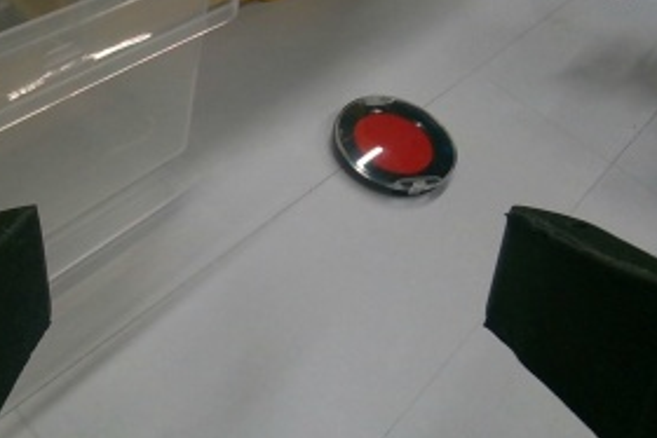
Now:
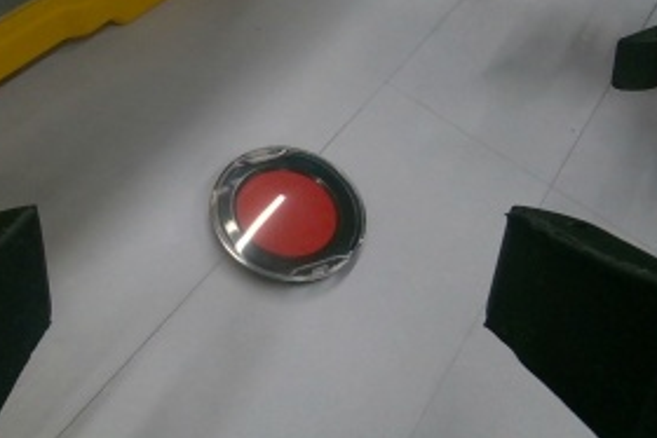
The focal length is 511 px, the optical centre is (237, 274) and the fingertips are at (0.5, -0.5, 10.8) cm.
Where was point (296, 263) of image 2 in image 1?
[400, 176]
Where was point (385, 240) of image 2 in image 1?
[469, 179]
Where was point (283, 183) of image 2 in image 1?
[391, 123]
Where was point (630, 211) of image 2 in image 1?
out of view
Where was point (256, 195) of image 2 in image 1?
[370, 128]
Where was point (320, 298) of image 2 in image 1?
[414, 210]
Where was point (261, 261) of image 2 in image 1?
[372, 172]
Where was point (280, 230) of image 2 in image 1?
[388, 154]
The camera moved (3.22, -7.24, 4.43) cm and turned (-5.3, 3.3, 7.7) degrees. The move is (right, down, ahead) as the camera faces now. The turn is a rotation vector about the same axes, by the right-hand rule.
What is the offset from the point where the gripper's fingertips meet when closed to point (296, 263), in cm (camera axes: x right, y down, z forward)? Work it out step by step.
Same point in image 1: (400, 176)
Lens distortion: small
Corrected for the turn = (400, 176) rotated by (5.3, -3.3, -7.7) degrees = (354, 109)
Parallax in y = 109 − 263 = -154 px
Pixels from centre = 109 − 274 = -165 px
Depth = (focal length × move down − pixels from centre × move ahead) ÷ parallax = (511 × (-7.24) − (-165) × 4.43) ÷ (-154) = (-3699.64 − (-730.95)) ÷ (-154) = -2968.69 ÷ (-154) = 19.3 cm
Right of the camera = (x − centre x) × depth ÷ focal length = (296 − 237) × 19.3 ÷ 511 = 2.2 cm
Down from the camera = (y − centre y) × depth ÷ focal length = (263 − 274) × 19.3 ÷ 511 = -0.4 cm
Offset = (right, down, depth) − fingertips = (2.2, -0.4, 19.3) − (0.5, -0.5, 10.8) = (1.7, 0.1, 8.5) cm
Between the fingers? no
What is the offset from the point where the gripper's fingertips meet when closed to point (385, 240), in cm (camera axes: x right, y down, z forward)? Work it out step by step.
Same point in image 1: (469, 179)
Lens distortion: small
Corrected for the turn = (469, 179) rotated by (5.3, -3.3, -7.7) degrees = (422, 103)
Parallax in y = 103 − 240 = -137 px
Pixels from centre = 103 − 274 = -171 px
Depth = (focal length × move down − pixels from centre × move ahead) ÷ parallax = (511 × (-7.24) − (-171) × 4.43) ÷ (-137) = (-3699.64 − (-757.53)) ÷ (-137) = -2942.11 ÷ (-137) = 21.5 cm
Right of the camera = (x − centre x) × depth ÷ focal length = (385 − 237) × 21.5 ÷ 511 = 6.2 cm
Down from the camera = (y − centre y) × depth ÷ focal length = (240 − 274) × 21.5 ÷ 511 = -1.4 cm
Offset = (right, down, depth) − fingertips = (6.2, -1.4, 21.5) − (0.5, -0.5, 10.8) = (5.7, -0.9, 10.7) cm
Between the fingers? no
